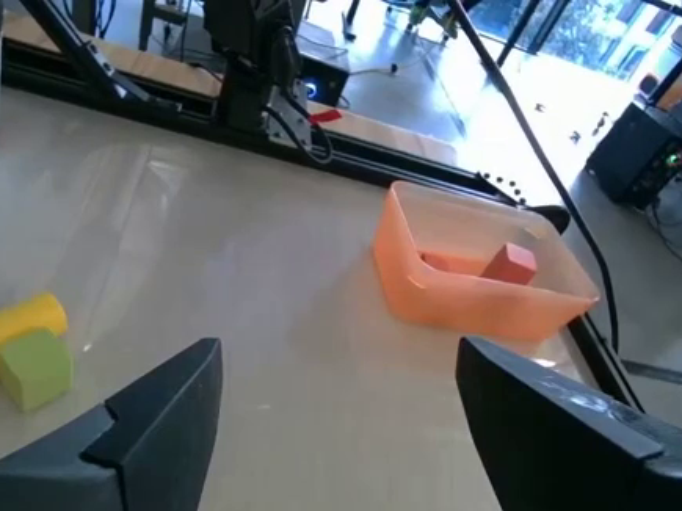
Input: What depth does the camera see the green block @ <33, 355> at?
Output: Roughly 27.8 cm from the viewpoint.
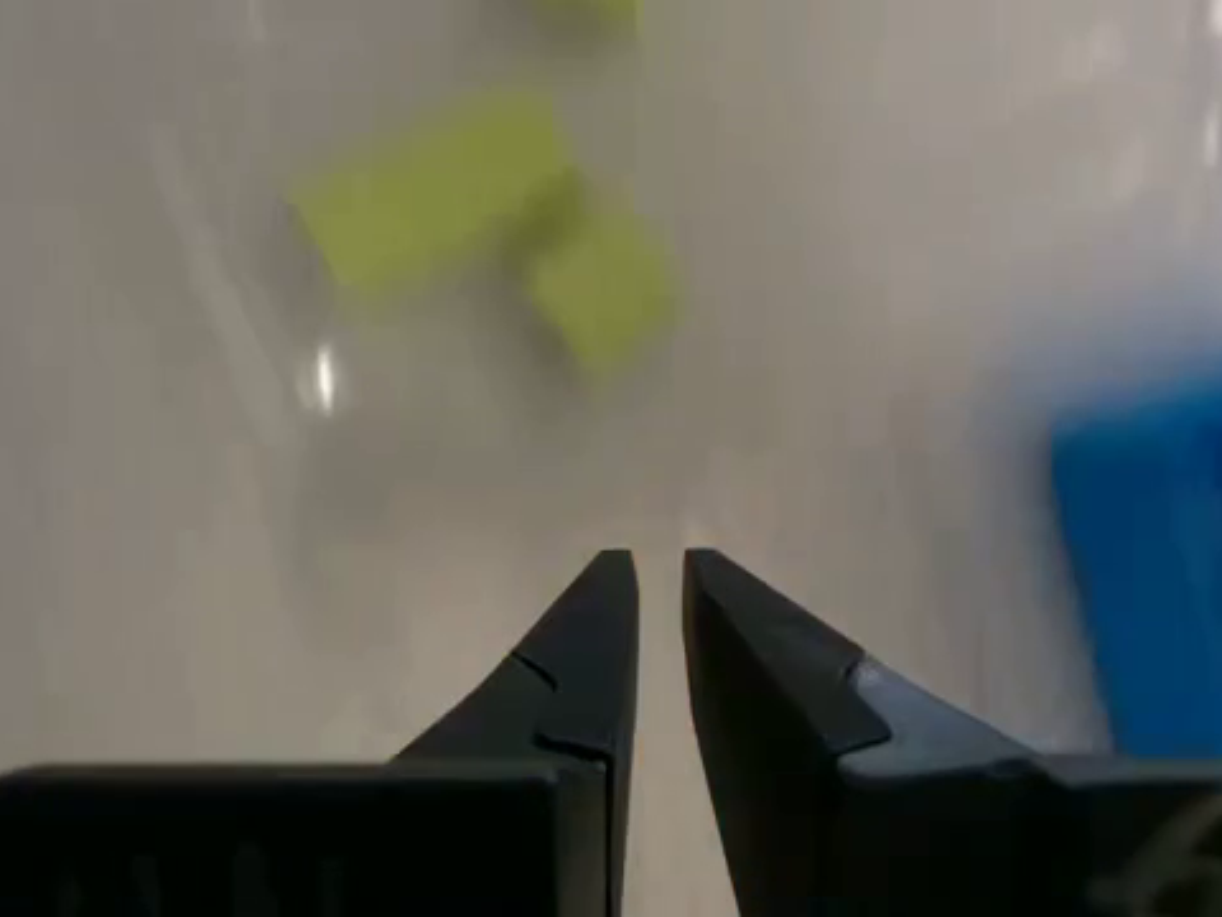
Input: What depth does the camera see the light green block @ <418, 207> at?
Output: Roughly 18.0 cm from the viewpoint.
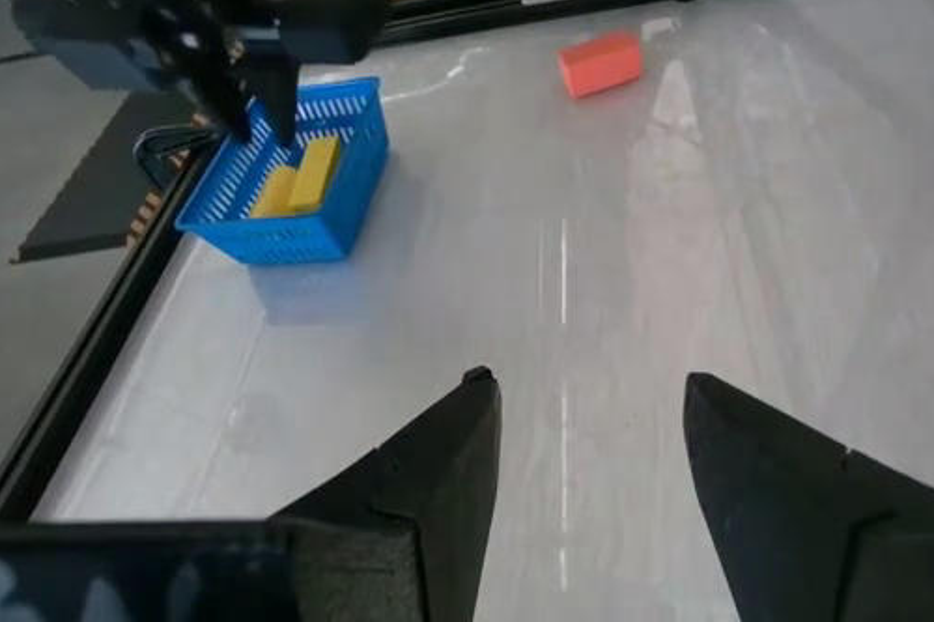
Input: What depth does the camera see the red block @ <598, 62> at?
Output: Roughly 47.9 cm from the viewpoint.
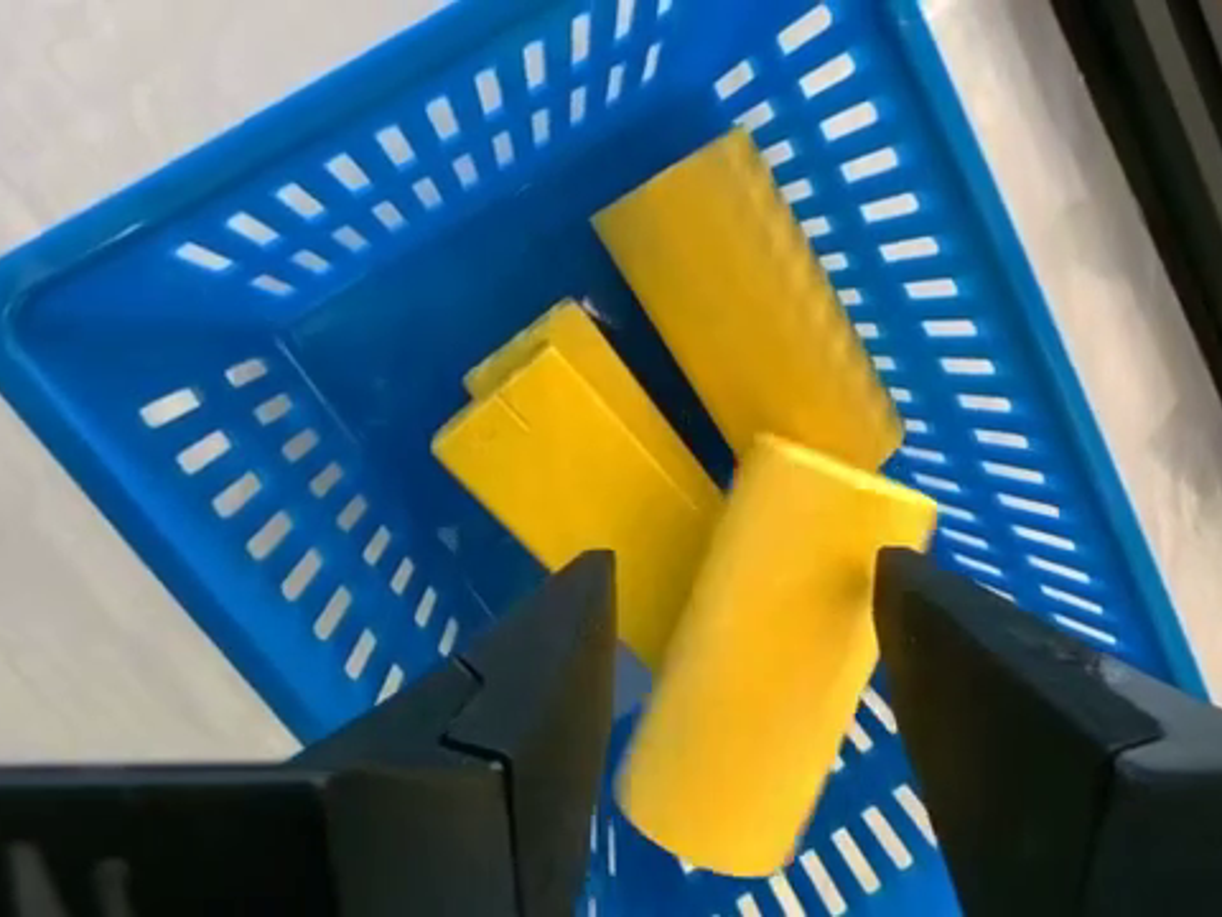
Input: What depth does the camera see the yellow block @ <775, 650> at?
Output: Roughly 11.1 cm from the viewpoint.
